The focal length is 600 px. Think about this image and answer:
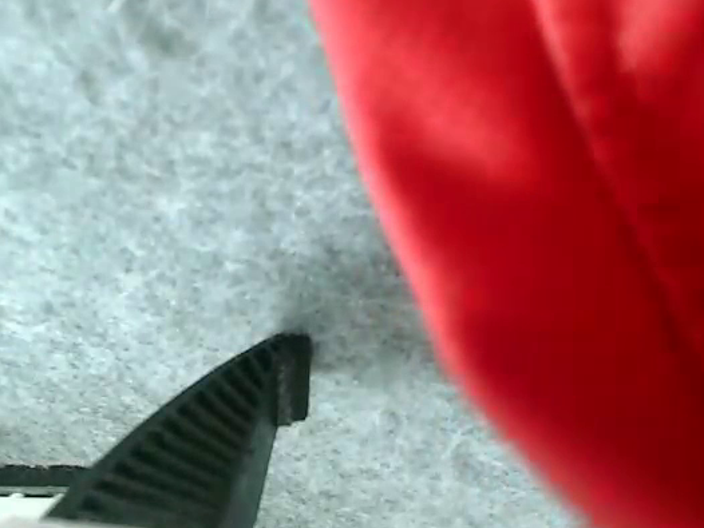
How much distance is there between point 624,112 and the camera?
2.40 inches

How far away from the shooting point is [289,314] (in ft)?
0.332

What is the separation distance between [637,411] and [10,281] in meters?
0.102

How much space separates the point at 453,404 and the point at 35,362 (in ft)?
0.279

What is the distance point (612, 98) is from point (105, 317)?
91 mm

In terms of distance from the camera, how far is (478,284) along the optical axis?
72 mm

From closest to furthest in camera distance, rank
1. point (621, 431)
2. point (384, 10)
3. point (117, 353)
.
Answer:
point (384, 10)
point (621, 431)
point (117, 353)

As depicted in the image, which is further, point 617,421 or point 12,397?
point 12,397

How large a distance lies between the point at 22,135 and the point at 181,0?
3.4 centimetres

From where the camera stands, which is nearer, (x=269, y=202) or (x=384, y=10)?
(x=384, y=10)

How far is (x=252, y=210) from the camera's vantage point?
3.39 inches

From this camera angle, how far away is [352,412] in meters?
0.119

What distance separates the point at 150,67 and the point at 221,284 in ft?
0.124

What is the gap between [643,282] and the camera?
0.235 feet

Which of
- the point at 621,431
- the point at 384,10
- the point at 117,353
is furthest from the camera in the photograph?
the point at 117,353

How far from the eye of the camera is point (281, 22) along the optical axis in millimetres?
66

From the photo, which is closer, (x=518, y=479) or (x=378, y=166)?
(x=378, y=166)

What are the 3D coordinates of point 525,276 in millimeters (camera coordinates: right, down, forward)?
(20, 1, 71)

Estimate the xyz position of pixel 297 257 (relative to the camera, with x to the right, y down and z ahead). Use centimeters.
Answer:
(-0.8, -0.1, 9.1)

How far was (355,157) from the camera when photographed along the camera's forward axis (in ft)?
0.253

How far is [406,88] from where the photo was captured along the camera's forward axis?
0.201 feet

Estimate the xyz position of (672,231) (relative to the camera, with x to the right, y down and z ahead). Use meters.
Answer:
(0.036, -0.004, 0.069)

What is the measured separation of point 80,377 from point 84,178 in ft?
0.185
